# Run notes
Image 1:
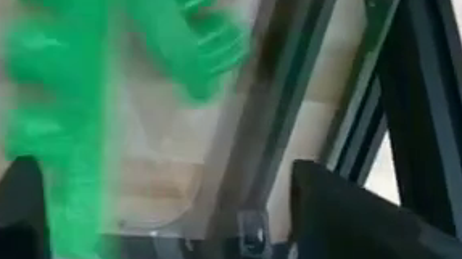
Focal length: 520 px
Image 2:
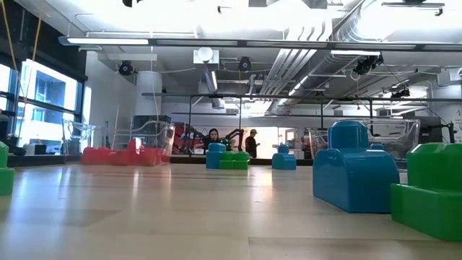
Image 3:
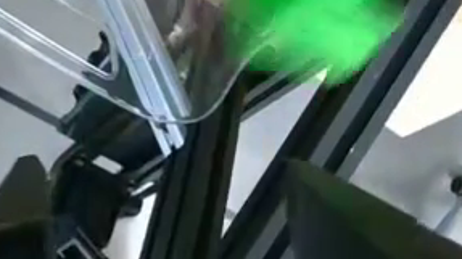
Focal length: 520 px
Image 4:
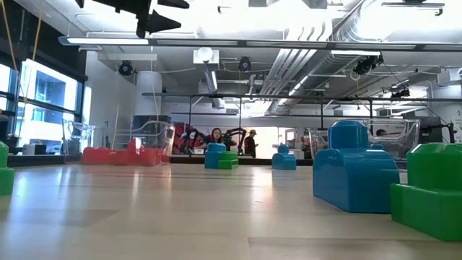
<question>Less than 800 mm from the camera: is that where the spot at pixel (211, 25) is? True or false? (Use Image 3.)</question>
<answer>True</answer>
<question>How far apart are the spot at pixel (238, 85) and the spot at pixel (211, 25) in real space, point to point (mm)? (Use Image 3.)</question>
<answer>Roughly 48 mm</answer>
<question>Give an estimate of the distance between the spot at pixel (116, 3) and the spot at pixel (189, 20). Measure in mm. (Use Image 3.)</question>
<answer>Roughly 51 mm</answer>
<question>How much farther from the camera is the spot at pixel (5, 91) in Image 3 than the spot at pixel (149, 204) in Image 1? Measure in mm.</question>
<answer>1907 mm</answer>
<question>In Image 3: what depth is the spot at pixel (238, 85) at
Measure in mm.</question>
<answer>Roughly 298 mm</answer>
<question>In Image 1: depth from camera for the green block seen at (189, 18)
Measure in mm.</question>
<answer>Roughly 244 mm</answer>
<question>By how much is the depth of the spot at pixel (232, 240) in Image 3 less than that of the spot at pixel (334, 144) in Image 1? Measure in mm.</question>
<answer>83 mm</answer>
